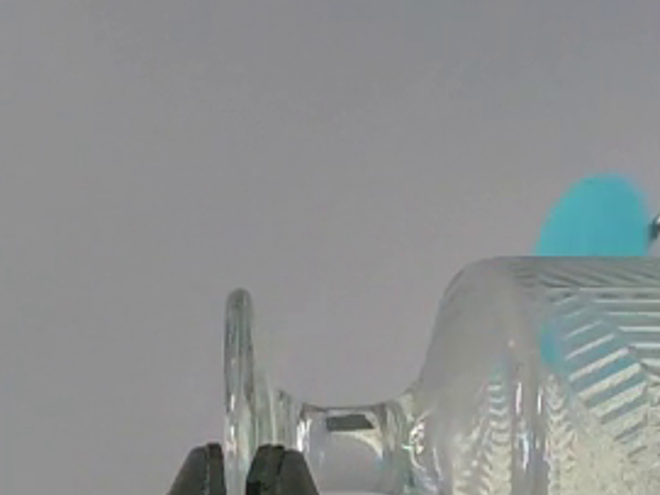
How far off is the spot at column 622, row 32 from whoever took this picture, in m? In this image, the depth of the spot at column 622, row 32 is roughly 0.625 meters.
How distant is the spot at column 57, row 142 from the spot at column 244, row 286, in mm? The actual distance between the spot at column 244, row 286 and the spot at column 57, row 142 is close to 173 millimeters.
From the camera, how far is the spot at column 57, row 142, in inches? The estimated depth of the spot at column 57, row 142 from the camera is 23.8 inches.
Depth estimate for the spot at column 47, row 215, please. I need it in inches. Seen from the camera, the spot at column 47, row 215 lies at a depth of 25.1 inches.
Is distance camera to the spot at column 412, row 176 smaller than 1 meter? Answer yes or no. Yes.
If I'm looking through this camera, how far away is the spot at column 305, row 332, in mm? Looking through the camera, the spot at column 305, row 332 is about 739 millimeters away.
